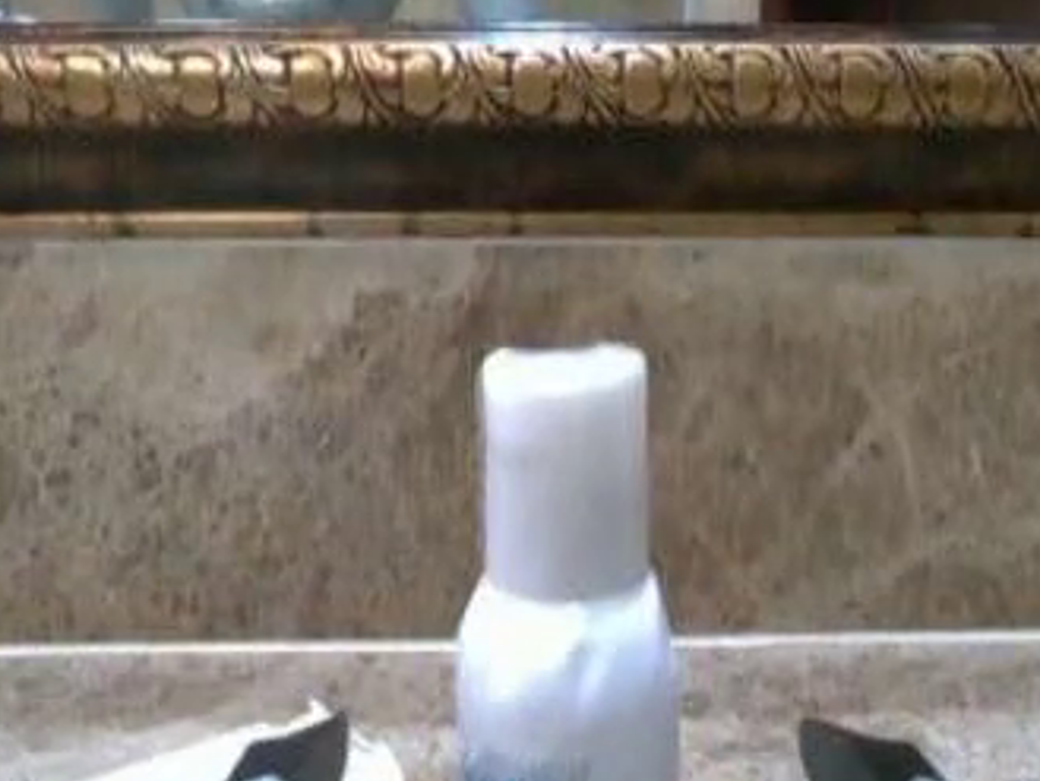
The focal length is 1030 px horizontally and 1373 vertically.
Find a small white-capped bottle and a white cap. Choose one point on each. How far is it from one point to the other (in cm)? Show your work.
Small white-capped bottle: at (567, 665), depth ~ 16.5 cm
White cap: at (561, 412), depth ~ 16.3 cm
Difference in the image plane ~ 3.0 cm
Depth difference = 16.5 - 16.3 = 0.2 cm
Distance = sqrt(difference in the image plane**2 + depth difference**2) = sqrt(3.0**2 + 0.2**2) = 3.0 cm
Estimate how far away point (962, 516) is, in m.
0.410
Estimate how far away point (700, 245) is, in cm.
38.7
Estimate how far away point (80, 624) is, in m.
0.407
